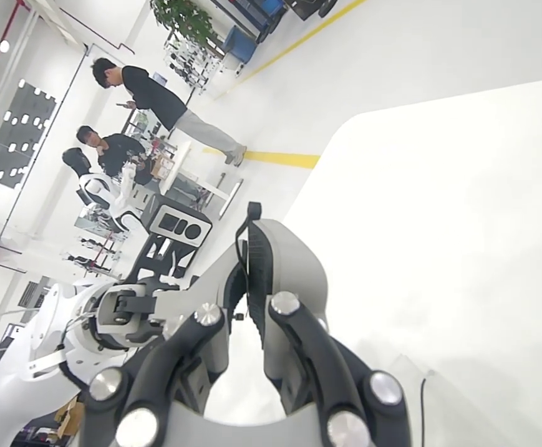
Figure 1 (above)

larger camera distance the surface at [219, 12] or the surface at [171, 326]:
The surface at [219, 12].
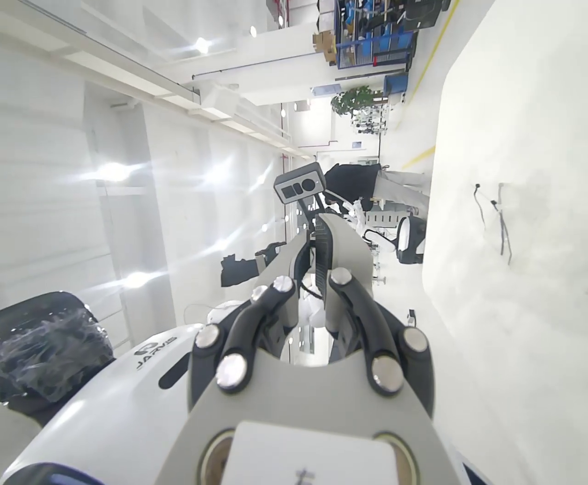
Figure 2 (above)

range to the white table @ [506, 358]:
9.8 inches.
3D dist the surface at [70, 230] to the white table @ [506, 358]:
185.9 inches.
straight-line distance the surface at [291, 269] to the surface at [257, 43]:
242.3 inches.
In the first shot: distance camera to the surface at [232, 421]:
15.8 inches.
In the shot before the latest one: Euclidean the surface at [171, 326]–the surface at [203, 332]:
0.4 inches.
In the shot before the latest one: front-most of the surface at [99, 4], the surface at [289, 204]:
The surface at [289, 204].
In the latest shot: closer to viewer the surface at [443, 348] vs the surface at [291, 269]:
The surface at [291, 269].
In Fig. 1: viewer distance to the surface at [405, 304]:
11.8 inches.
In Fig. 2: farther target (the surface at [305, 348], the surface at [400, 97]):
The surface at [305, 348].
